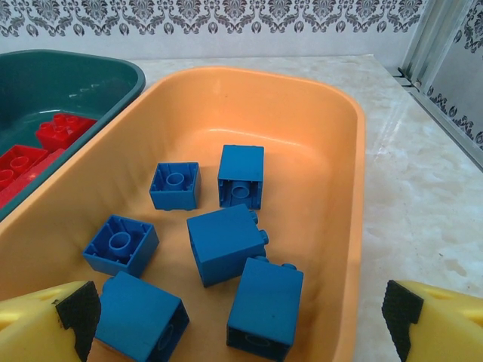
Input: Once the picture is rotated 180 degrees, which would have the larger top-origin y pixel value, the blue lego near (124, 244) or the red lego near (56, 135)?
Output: The red lego
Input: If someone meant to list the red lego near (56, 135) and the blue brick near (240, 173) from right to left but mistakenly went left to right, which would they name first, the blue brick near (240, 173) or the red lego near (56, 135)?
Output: The red lego
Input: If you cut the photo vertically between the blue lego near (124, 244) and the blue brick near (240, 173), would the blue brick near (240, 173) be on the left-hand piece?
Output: No
